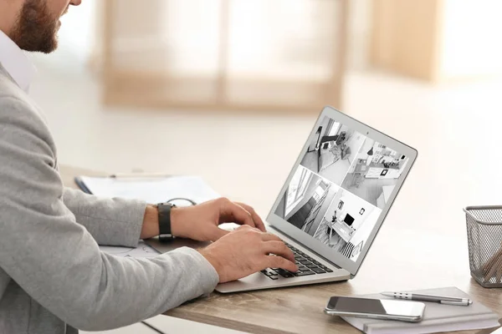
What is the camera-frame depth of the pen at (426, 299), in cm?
208.2
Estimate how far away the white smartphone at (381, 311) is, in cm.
201.3
